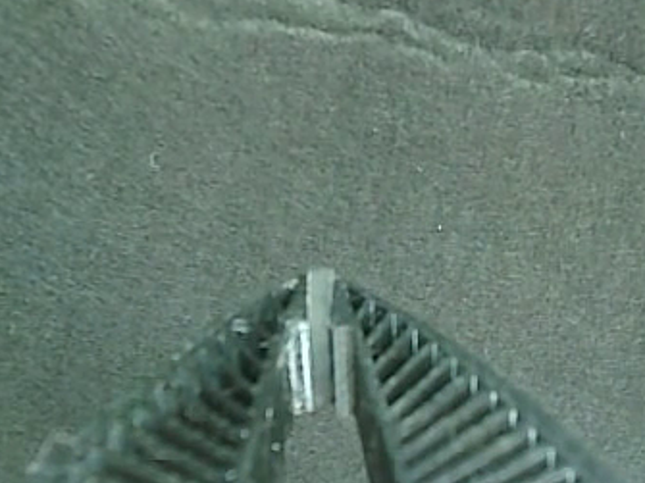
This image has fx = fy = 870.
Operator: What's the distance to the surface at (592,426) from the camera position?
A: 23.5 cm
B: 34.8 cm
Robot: A
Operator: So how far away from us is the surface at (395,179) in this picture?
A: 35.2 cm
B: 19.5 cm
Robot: B
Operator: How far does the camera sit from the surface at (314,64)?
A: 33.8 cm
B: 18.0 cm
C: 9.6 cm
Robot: B
